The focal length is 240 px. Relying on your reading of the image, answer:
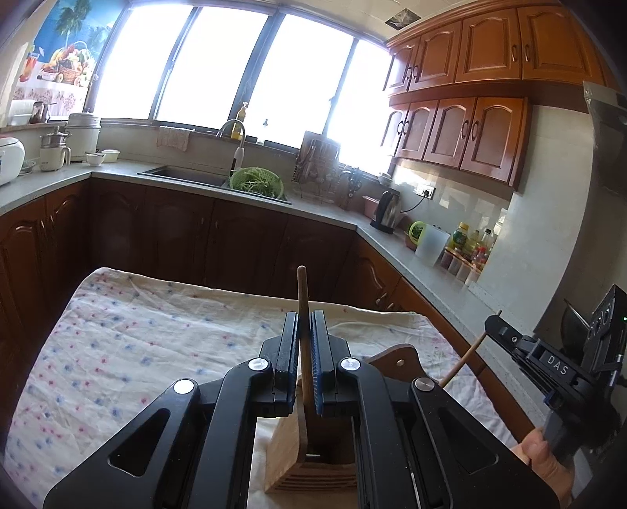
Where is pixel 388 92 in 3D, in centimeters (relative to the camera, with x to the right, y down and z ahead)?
(62.3, -117.3, 135.4)

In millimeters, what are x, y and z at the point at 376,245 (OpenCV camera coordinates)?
(328, -51, 1023)

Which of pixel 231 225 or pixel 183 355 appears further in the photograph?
pixel 231 225

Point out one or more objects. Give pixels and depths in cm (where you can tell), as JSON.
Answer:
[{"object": "green colander", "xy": [257, 184], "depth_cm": 128.7}, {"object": "holder", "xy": [290, 443], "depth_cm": 13.8}, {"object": "sink", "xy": [184, 174]}, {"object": "chopstick", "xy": [303, 290]}, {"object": "kettle", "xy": [386, 212], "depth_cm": 128.3}, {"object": "floral cloth", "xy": [129, 337], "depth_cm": 27.6}]

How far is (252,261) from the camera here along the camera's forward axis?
1208 mm

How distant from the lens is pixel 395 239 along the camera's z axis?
120.4 centimetres

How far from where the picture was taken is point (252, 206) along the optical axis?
1.084 m

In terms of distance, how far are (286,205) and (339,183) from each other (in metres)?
0.529

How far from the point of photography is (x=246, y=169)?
1.326 m

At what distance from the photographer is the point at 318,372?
80 mm

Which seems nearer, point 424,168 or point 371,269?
point 371,269

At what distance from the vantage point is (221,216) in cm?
107.5

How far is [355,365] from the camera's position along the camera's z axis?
0.260 feet

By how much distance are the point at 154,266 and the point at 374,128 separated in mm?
1848

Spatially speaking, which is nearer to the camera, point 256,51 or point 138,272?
point 138,272

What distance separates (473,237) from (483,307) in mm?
495

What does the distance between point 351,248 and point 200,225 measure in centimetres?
76.5

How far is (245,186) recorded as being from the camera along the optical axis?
1270 mm
